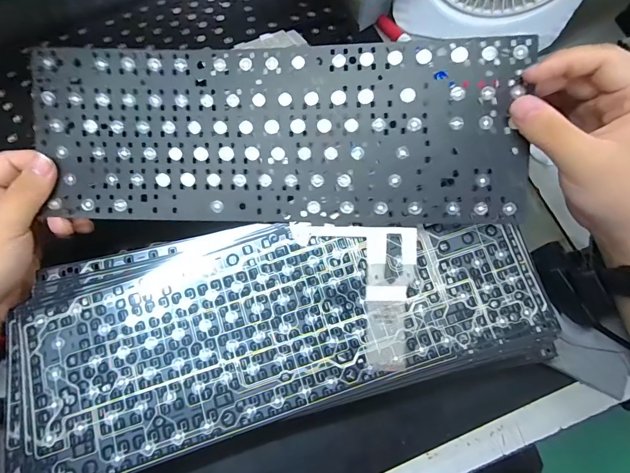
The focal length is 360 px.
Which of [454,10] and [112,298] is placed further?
[454,10]

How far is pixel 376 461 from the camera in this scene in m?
0.275

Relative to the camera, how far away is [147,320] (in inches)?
9.85

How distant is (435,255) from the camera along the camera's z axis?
260 mm

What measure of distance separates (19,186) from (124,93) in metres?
0.097

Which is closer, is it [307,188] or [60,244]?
[307,188]

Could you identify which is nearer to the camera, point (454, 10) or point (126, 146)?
point (126, 146)

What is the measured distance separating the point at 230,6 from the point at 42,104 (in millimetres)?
218

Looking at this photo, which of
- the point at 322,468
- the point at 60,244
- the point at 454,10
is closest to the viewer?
the point at 322,468

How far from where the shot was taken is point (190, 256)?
262mm

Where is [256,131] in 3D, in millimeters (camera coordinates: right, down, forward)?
(-42, -75, 261)

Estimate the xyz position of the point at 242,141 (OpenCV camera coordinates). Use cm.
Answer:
(-5.3, -6.9, 26.2)

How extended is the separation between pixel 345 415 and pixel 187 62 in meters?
0.294

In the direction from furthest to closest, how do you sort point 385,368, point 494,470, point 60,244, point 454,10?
1. point 494,470
2. point 454,10
3. point 60,244
4. point 385,368

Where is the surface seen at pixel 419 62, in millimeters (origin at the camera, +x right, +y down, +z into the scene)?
(70, -116, 243)

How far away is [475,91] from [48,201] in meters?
0.309

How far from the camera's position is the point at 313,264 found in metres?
0.257

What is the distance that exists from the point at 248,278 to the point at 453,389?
0.191m

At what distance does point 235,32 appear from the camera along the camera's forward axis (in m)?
0.359

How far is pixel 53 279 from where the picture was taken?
264 mm

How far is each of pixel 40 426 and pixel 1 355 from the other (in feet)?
0.215

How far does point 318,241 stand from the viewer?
25.9cm

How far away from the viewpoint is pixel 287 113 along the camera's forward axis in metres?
0.257
